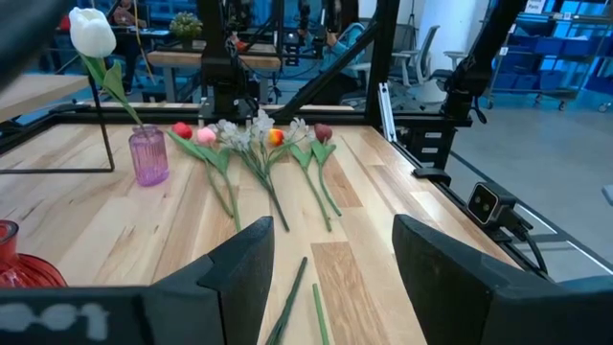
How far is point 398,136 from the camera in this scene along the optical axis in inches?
32.44

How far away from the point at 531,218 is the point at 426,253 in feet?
8.348

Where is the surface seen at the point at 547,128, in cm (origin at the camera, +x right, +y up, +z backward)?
(320.4, 62.2, -411.1)

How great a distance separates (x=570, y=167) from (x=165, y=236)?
3.770 m

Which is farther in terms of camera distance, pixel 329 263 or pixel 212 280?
pixel 329 263

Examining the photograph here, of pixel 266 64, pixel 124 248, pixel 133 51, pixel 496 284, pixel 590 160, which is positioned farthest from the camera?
pixel 133 51

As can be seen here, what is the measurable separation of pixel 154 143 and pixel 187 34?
2.024 meters

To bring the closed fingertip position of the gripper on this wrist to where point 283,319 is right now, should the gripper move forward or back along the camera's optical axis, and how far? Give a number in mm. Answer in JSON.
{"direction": "forward", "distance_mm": 160}

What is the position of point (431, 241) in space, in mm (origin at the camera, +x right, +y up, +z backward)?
(32, -18, -81)

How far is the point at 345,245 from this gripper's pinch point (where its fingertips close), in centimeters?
26.6

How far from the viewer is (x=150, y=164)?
441 millimetres

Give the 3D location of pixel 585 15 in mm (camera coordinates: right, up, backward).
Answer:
(3972, 2285, -4406)

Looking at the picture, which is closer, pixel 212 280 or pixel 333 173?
pixel 212 280

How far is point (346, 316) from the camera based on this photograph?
10.94 inches

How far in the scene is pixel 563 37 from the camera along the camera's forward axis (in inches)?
178.62

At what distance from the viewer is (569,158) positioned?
3.184 metres

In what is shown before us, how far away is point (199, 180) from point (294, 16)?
2690mm

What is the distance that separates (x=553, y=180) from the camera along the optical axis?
2.691 meters

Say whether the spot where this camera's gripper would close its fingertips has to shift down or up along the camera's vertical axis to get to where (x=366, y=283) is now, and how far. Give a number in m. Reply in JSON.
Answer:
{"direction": "down", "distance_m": 0.091}

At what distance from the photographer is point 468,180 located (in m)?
2.593

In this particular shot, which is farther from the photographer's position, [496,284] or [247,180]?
[247,180]

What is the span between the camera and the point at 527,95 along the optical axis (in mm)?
4971

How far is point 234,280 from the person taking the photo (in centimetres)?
6.5

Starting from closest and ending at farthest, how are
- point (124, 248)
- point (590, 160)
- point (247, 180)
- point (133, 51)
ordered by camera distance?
point (124, 248) → point (247, 180) → point (590, 160) → point (133, 51)

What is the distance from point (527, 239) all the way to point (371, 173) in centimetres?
24.9

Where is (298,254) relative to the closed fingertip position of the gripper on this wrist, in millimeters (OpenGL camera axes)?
(-21, -70, -239)

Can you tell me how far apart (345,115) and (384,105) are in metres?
0.112
